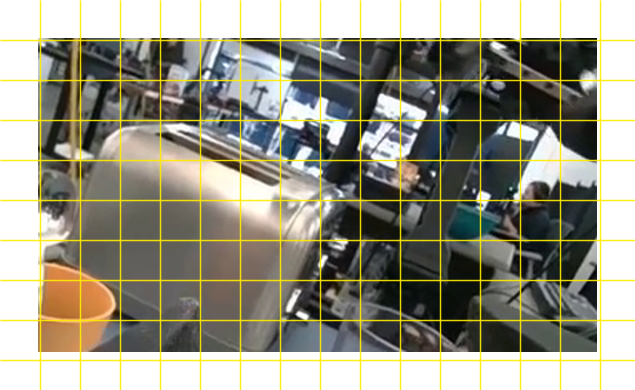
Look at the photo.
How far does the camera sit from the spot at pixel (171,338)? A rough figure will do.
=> 0.08 m or so.
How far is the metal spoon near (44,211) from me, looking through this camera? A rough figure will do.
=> About 0.35 m from the camera.
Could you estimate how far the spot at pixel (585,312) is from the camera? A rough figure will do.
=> 1.15 m, roughly.
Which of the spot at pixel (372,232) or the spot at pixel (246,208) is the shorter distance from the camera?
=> Looks like the spot at pixel (246,208).
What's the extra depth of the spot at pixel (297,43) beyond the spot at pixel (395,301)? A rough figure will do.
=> The spot at pixel (297,43) is farther by 4.45 m.
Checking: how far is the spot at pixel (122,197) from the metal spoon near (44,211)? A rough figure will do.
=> Straight line: 0.17 m.
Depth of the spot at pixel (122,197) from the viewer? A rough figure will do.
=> The depth is 0.52 m.
